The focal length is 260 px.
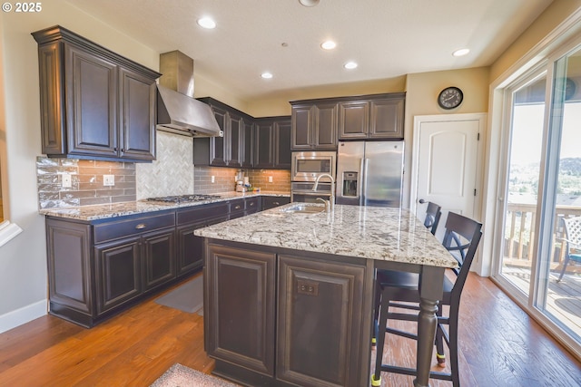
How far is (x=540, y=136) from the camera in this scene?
244 cm

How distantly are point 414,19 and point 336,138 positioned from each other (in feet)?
6.06

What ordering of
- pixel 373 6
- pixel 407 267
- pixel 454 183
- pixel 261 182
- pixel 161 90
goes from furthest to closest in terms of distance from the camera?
1. pixel 261 182
2. pixel 454 183
3. pixel 161 90
4. pixel 373 6
5. pixel 407 267

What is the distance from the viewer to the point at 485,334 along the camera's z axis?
6.63 ft

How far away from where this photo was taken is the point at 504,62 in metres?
2.91

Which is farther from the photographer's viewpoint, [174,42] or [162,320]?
[174,42]

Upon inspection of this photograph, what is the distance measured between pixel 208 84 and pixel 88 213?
279 centimetres

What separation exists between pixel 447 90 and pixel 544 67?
115 centimetres

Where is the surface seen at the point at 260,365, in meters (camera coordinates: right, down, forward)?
(-0.16, 0.93, 1.39)

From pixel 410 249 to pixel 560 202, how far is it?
1871 mm

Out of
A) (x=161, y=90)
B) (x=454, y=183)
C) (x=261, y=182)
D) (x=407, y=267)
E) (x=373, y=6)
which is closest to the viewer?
(x=407, y=267)

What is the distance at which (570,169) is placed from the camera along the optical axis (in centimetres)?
197

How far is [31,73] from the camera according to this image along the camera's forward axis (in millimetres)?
2041

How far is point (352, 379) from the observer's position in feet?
3.96

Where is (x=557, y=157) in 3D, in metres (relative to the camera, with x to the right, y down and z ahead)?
(2.22, -0.30, 2.13)

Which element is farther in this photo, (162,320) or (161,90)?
(161,90)

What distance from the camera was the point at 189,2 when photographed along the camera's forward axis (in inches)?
84.0

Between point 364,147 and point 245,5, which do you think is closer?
point 245,5

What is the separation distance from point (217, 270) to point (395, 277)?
106 centimetres

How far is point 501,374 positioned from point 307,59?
11.3 feet

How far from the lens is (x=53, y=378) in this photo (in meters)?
1.52

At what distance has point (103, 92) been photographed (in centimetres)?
221

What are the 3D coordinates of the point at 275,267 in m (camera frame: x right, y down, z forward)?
(-0.08, 0.39, 1.33)
